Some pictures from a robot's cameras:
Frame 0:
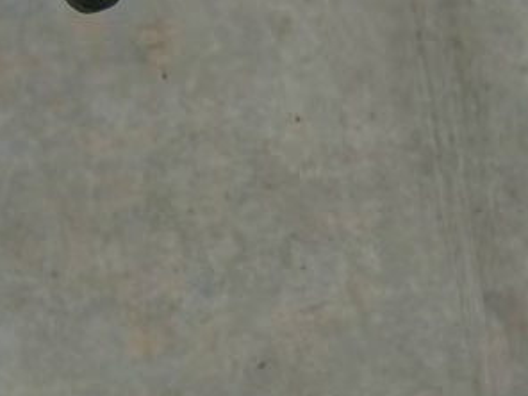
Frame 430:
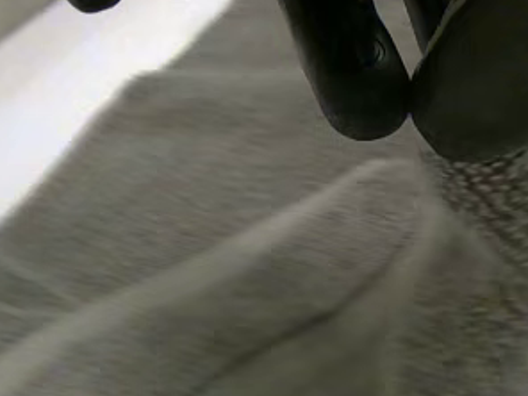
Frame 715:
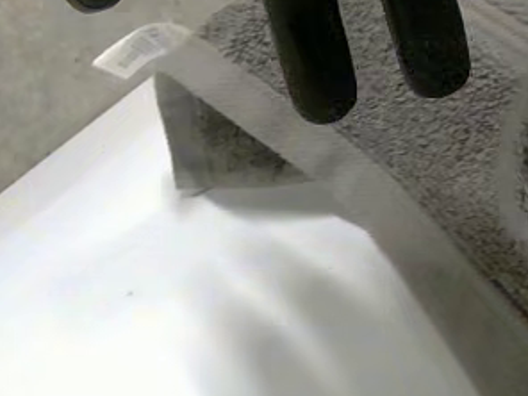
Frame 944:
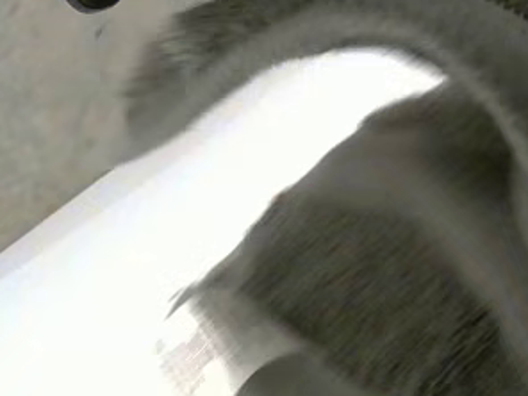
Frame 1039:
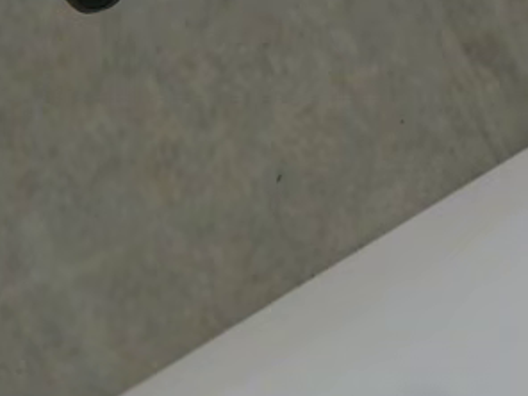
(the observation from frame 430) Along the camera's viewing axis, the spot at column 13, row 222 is 409 mm out.
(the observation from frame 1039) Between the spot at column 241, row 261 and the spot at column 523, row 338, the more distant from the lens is the spot at column 241, row 261.
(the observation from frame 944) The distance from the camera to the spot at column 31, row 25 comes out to 574 mm.
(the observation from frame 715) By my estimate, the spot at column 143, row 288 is 317 mm from the camera.
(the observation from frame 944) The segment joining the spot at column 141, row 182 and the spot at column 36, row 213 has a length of 116 mm.
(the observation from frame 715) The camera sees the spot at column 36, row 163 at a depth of 661 mm.
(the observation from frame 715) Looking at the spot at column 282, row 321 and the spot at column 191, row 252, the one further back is the spot at column 191, row 252.
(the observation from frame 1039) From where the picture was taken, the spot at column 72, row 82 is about 646 mm away.
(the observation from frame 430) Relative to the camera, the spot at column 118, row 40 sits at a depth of 567 mm.
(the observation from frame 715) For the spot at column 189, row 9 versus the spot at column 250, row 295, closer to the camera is the spot at column 250, row 295.
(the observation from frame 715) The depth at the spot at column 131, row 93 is 659 mm.
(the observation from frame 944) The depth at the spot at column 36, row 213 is 597 mm.
